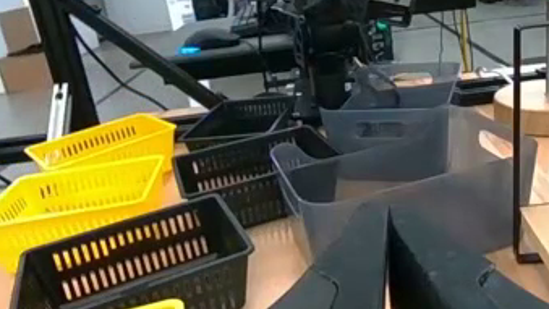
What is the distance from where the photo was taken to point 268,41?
40.52 inches

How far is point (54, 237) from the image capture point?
490 millimetres

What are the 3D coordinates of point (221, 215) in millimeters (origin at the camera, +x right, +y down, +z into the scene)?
(-42, 50, 444)

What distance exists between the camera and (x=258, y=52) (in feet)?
3.40

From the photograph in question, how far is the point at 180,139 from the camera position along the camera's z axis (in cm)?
69.7

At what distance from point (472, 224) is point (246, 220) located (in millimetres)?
212

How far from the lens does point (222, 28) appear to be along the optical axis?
1.19 metres

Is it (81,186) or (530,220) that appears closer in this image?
(530,220)

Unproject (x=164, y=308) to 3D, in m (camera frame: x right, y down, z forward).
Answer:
(-0.061, 0.087, 0.312)

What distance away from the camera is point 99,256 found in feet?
1.45

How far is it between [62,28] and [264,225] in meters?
0.40

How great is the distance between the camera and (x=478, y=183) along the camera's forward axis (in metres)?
0.38

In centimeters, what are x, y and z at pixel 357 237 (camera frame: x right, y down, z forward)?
(1.3, 1.3, 8.4)

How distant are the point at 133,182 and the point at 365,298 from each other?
0.53 metres

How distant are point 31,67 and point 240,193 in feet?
12.49

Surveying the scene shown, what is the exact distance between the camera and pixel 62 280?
43.7 cm

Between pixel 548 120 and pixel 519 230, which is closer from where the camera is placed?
pixel 519 230

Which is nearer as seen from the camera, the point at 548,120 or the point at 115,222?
the point at 115,222

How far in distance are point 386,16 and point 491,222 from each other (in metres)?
0.28

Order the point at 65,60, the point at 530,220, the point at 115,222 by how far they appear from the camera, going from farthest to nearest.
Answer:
the point at 65,60
the point at 115,222
the point at 530,220

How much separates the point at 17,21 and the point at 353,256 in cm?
450.8

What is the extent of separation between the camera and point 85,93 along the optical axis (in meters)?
0.74

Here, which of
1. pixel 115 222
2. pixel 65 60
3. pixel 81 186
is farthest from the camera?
pixel 65 60
